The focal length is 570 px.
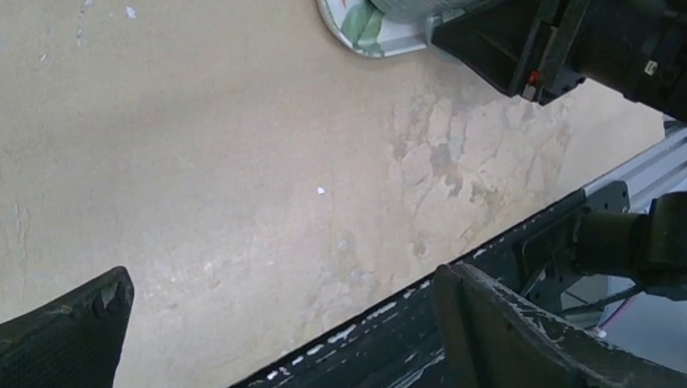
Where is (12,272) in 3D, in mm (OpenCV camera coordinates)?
(-165, 39, 275)

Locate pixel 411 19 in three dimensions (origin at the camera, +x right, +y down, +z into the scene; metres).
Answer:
(0.049, -0.127, 0.409)

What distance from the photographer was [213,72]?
0.337 m

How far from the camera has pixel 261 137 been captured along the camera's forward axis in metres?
0.360

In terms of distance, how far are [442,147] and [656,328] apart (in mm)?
429

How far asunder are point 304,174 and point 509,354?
0.282 metres

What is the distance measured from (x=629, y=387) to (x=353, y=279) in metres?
0.341

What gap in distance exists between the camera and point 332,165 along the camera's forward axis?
0.395 m

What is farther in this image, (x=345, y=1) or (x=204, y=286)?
(x=345, y=1)

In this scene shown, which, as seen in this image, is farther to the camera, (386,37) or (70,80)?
(386,37)

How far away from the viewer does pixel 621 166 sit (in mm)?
648

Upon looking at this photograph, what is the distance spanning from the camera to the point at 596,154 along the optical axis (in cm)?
61.7

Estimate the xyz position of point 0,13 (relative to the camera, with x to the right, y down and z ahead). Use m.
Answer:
(-0.167, -0.088, 0.266)

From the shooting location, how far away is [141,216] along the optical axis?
314mm

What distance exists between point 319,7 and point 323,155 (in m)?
0.101

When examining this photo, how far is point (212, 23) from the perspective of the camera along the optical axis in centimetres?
33.5

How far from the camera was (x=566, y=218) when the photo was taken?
563 millimetres

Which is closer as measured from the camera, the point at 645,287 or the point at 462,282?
the point at 462,282

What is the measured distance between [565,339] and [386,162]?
0.334m

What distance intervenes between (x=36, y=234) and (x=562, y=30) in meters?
0.301

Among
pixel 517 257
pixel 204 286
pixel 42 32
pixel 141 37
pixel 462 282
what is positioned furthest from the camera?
pixel 517 257

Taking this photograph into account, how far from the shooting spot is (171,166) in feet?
1.062

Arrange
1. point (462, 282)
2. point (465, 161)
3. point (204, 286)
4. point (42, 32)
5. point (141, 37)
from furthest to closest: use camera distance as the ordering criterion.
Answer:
point (465, 161)
point (204, 286)
point (141, 37)
point (42, 32)
point (462, 282)
